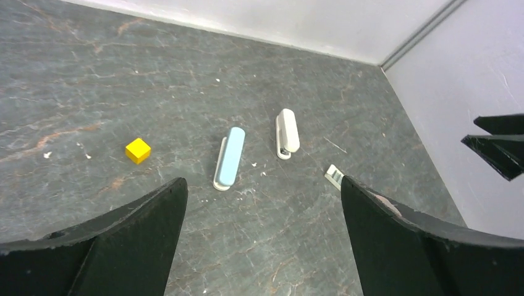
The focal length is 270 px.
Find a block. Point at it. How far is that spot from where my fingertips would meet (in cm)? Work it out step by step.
Where the fingertips would meet: pixel (262, 182), depth ~ 14.9 cm
Block: pixel (137, 149), depth ~ 39.8 cm
Ahead = object depth - fingertip depth = 39.8 - 14.9 = 24.9 cm
Right of the fingertips ~ -19.1 cm
Down from the fingertips ~ -1.7 cm
Distance = sqrt(ahead**2 + right**2 + down**2) = sqrt(24.9**2 + (-19.1)**2 + (-1.7)**2) = 31.4 cm
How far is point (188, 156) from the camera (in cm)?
45.6
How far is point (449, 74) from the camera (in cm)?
79.3
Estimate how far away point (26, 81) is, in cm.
39.7
